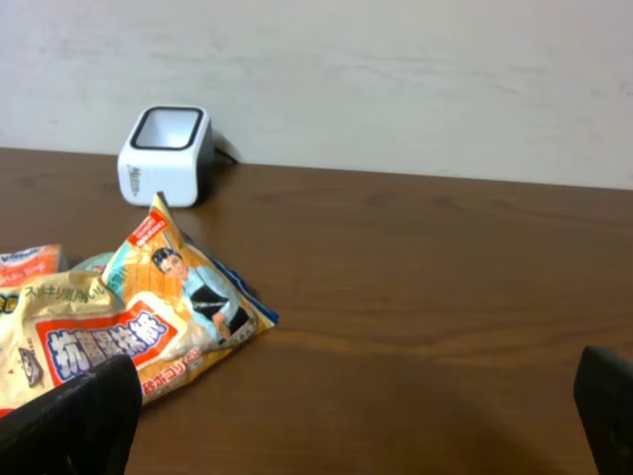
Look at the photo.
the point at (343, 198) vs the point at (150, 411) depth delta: 24.9cm
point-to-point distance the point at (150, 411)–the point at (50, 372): 6.2cm
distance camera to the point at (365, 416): 26.7cm
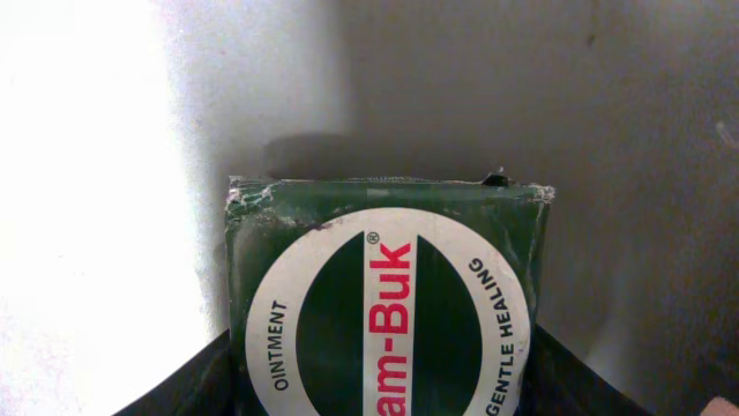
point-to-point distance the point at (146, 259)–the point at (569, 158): 10.6cm
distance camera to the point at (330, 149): 8.8cm
